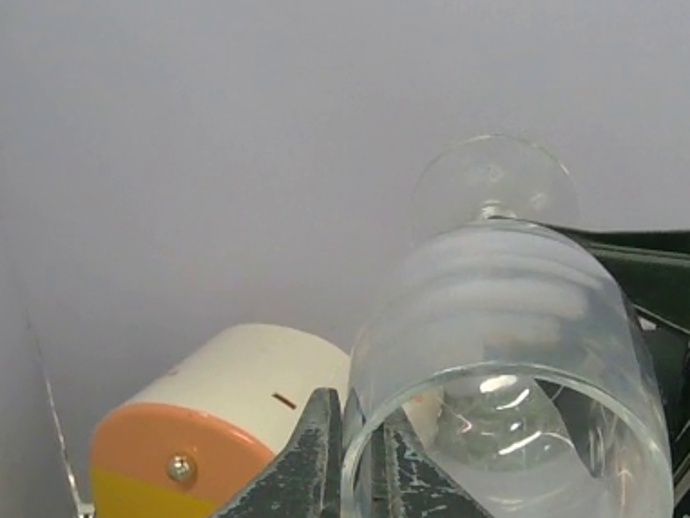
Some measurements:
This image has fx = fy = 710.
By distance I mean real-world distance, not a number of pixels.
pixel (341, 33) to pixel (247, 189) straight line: 17 cm
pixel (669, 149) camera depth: 71 cm
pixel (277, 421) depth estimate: 56 cm
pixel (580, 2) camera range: 65 cm
